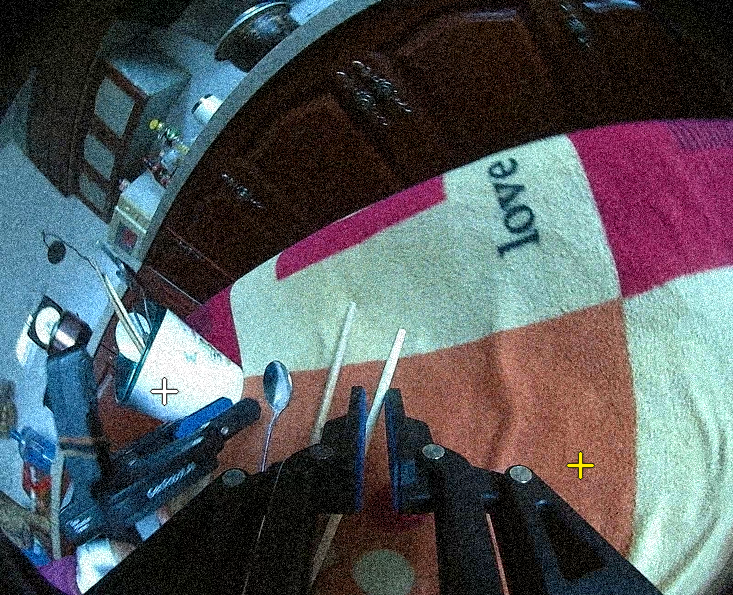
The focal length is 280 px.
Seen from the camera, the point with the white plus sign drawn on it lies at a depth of 8 inches.
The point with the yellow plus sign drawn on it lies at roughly 3 inches from the camera.
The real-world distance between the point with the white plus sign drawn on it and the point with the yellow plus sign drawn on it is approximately 12 inches.
